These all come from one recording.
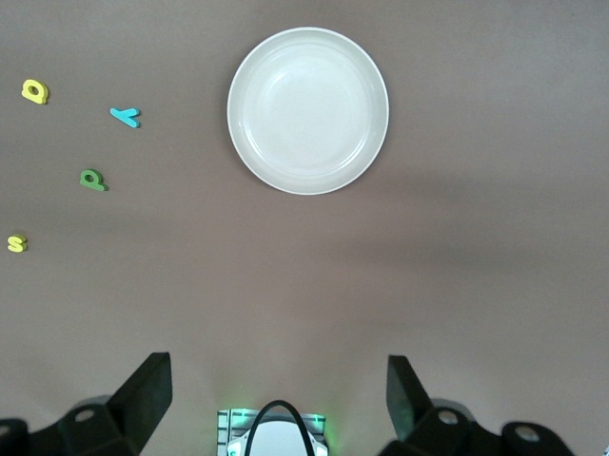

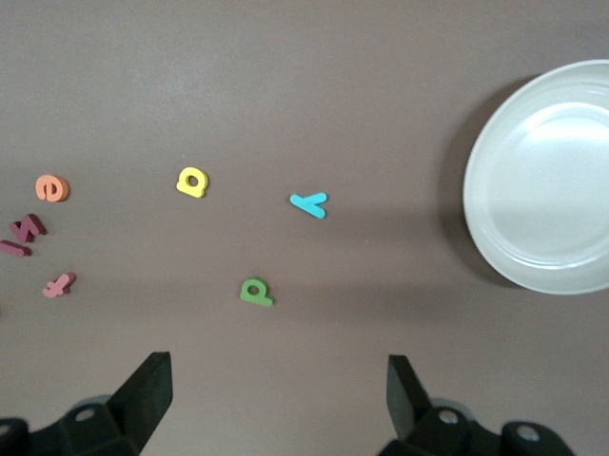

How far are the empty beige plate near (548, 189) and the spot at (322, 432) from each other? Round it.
Around 34 cm.
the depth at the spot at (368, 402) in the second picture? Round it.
Around 39 cm.
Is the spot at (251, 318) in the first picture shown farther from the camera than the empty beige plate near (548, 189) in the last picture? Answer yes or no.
Yes.
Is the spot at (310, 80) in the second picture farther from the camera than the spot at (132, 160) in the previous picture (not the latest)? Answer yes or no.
No.
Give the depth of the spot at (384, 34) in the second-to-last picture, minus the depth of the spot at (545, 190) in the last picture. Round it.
11 cm.
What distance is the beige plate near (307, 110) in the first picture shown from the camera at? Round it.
Around 47 cm.
